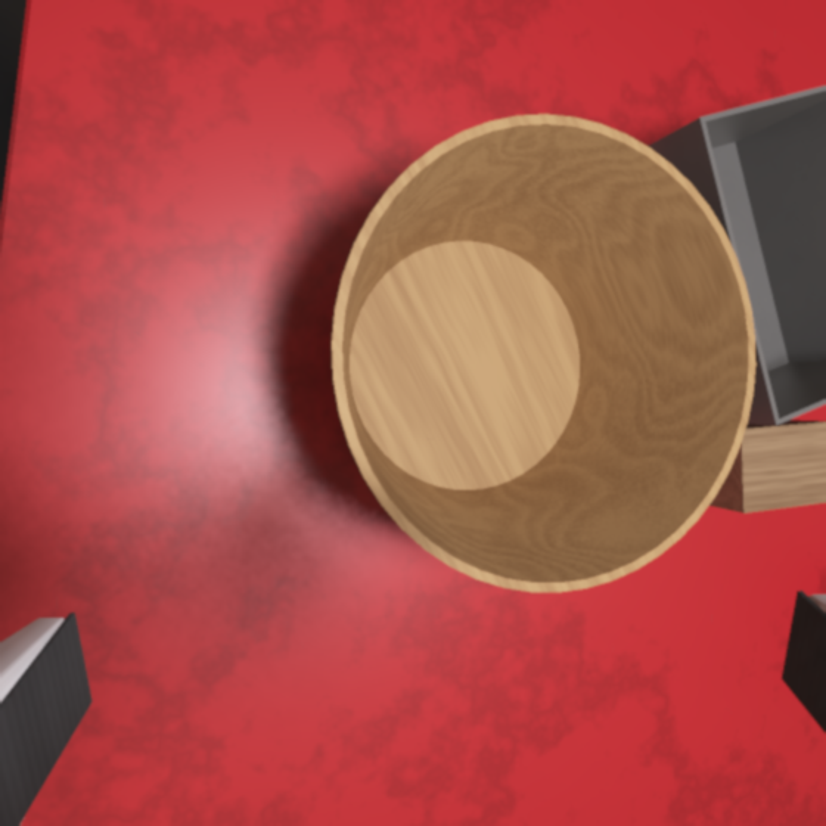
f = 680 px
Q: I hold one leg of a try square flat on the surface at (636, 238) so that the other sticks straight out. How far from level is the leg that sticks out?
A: 14°
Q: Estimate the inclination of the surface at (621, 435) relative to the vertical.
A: 14°
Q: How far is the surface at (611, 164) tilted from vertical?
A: 13°
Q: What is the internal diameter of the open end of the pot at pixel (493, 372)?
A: 14.9cm
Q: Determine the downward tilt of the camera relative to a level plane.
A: 72°
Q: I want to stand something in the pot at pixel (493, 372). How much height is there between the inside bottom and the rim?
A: 8.0cm
